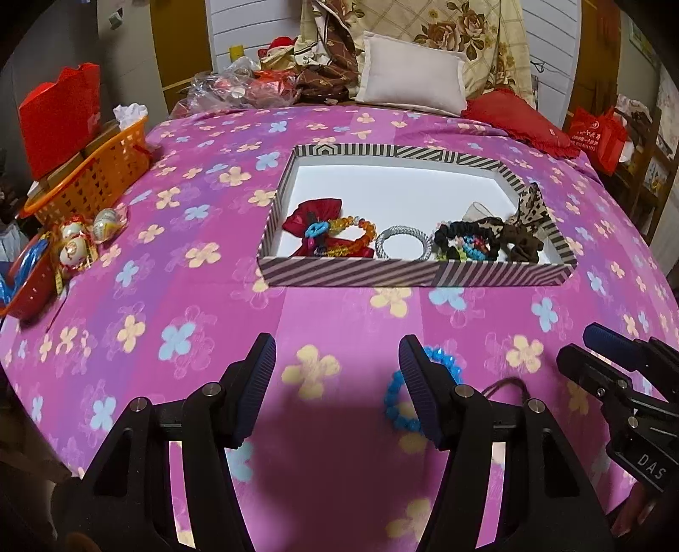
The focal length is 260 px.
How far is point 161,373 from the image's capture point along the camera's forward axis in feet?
0.562

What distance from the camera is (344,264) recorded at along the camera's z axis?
19.9 centimetres

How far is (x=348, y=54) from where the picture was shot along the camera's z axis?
70.3cm

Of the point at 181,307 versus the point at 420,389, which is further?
the point at 181,307

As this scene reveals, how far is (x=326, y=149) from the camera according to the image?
341 millimetres

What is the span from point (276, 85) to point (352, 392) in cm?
93.4

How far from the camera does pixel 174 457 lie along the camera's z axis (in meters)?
0.129

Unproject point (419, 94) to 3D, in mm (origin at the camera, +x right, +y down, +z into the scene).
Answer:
(287, -632, 704)

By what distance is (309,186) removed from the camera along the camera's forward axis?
32.6cm

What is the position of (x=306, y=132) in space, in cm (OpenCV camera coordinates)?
(-6.0, -29.8, 47.5)

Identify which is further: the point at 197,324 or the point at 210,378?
the point at 197,324

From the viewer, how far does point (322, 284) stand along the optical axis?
0.726ft

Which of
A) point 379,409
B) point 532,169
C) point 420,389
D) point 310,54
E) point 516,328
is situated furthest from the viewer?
point 310,54

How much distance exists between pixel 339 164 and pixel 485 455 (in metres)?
0.377

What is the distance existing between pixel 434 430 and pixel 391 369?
11.3 cm

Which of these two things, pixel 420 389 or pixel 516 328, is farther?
pixel 516 328

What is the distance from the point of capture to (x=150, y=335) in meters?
0.193

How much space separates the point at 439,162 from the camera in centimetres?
34.6

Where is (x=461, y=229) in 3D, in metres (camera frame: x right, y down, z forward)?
(0.122, -0.047, 0.230)

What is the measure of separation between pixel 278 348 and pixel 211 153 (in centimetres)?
43.6

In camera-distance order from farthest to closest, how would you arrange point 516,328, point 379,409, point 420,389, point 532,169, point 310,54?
point 310,54 → point 532,169 → point 516,328 → point 379,409 → point 420,389

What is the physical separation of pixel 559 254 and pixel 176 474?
16.67 inches

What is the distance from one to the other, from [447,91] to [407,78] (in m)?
0.152
